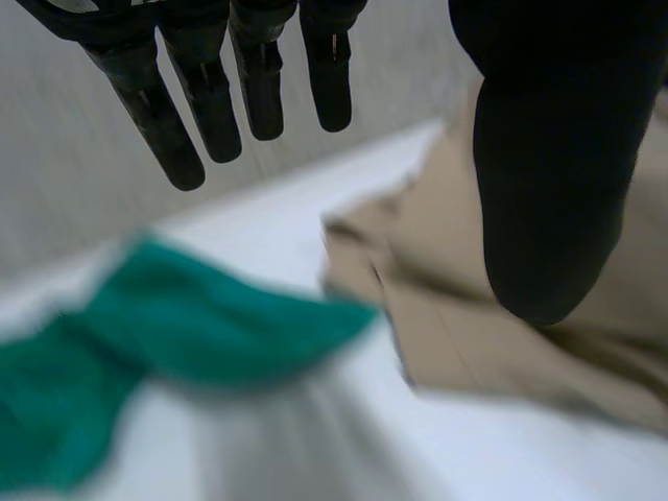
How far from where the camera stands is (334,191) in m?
0.689

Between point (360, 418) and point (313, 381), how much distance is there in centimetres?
5.0

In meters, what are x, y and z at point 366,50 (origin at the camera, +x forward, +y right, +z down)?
(0.790, 0.062, -0.394)

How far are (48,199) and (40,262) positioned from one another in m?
0.108

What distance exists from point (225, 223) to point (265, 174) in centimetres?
15.3

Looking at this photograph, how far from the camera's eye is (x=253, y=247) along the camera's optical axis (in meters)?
0.593

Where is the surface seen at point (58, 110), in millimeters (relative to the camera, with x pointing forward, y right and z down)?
(622, -423, -221)

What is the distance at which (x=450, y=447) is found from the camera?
274mm

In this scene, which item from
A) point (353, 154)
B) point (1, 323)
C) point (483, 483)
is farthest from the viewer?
point (353, 154)

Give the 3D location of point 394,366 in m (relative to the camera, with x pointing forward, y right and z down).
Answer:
(0.335, 0.048, 0.092)

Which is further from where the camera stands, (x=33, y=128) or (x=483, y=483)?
(x=33, y=128)

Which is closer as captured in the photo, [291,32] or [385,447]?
[385,447]

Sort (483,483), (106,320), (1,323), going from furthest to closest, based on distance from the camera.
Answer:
(1,323) → (106,320) → (483,483)

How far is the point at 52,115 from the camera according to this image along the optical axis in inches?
24.45

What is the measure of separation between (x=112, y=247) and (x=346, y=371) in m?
0.559

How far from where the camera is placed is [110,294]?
15.53 inches

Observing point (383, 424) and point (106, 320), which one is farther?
point (106, 320)

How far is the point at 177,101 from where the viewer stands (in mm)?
683

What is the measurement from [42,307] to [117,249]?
155mm

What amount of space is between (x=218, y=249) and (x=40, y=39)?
397mm

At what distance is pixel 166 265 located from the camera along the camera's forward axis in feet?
1.358

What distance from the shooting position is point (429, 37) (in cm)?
83.3

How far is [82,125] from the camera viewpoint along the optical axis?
2.104 feet
